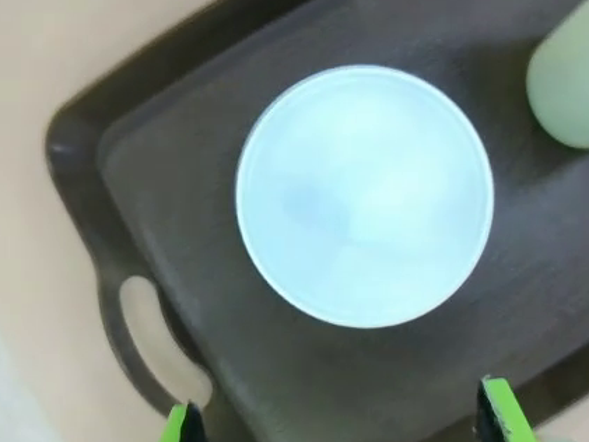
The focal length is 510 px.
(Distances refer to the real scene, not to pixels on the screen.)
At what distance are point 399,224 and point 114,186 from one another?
0.517ft

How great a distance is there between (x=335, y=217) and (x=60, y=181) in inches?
6.28

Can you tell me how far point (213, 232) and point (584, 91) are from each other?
0.666ft

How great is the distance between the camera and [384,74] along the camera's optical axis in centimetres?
23.4

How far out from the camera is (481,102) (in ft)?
0.89

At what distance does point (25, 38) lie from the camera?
0.882 feet

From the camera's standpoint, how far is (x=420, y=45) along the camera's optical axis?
0.27 metres

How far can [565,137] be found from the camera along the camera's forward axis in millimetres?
260

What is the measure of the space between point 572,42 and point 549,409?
21.0 cm

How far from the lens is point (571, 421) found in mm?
294

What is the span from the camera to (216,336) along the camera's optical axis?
0.920 ft

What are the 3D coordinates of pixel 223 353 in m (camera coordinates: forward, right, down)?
(0.281, -0.041, 0.075)

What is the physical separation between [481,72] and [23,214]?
0.930 ft

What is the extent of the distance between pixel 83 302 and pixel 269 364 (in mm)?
116

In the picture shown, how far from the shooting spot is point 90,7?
0.27 meters

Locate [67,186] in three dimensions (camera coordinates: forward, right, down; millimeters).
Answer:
(274, -131, -20)

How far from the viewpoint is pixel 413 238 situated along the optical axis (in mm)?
243

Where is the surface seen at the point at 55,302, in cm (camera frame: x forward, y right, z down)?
(28.0, -14.4, 4.9)
